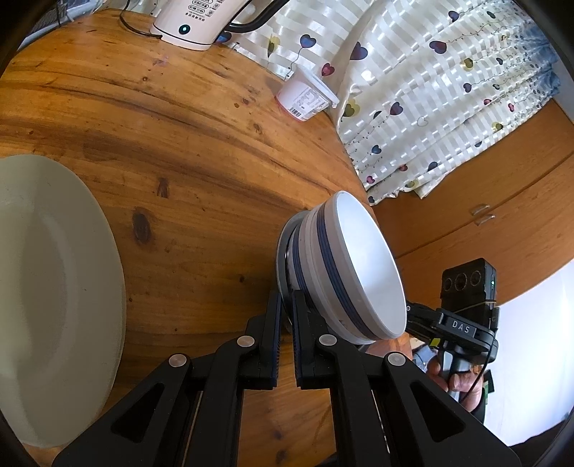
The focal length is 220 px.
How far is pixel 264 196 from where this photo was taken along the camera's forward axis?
0.758 feet

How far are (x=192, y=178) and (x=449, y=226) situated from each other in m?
1.05

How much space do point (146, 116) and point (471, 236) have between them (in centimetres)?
111.6

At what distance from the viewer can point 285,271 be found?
13.3 centimetres

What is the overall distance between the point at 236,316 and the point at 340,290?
83 millimetres

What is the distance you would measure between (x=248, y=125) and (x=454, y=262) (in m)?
0.98

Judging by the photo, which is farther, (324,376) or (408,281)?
(408,281)

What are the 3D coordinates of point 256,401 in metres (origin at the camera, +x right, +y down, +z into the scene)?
(-0.021, 0.118, 0.130)

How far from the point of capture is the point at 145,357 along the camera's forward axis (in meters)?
0.10

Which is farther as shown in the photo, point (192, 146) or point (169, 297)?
point (192, 146)

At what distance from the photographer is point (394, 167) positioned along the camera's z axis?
898 mm

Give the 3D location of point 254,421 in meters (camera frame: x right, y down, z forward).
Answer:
(-0.022, 0.132, 0.120)

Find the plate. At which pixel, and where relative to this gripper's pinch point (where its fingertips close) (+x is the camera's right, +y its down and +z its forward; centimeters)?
[282, 252], offset (-0.2, -2.8, 0.9)

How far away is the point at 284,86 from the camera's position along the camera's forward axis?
36.7 centimetres

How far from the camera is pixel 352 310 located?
0.361 ft

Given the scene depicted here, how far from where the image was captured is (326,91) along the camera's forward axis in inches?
13.40

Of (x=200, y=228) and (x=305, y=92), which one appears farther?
(x=305, y=92)

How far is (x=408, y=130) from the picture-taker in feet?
2.49
